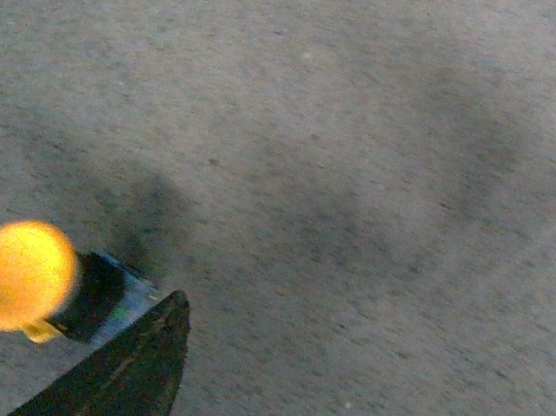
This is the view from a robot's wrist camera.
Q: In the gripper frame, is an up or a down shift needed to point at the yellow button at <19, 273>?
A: Down.
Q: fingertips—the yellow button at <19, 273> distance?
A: 0.134 m.
